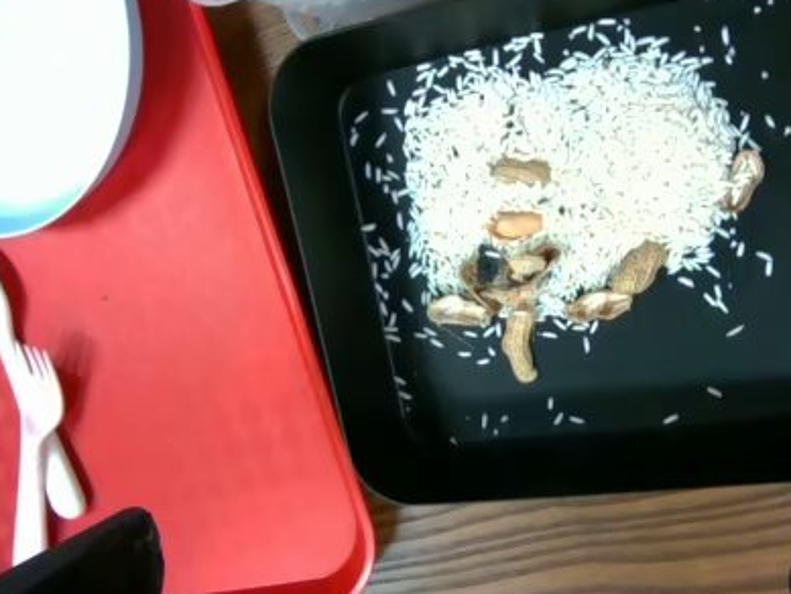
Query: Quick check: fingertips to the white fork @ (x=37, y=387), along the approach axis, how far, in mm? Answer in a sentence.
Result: Counting only the direction the gripper points, the white fork @ (x=37, y=387) is ahead of the jaw tips by 222 millimeters.
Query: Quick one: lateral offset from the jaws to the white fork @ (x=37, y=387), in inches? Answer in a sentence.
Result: Measured sideways from the fingers, the position of the white fork @ (x=37, y=387) is 9.2 inches to the left.
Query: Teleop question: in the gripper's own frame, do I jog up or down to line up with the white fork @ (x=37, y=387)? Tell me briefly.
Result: Move the gripper down.
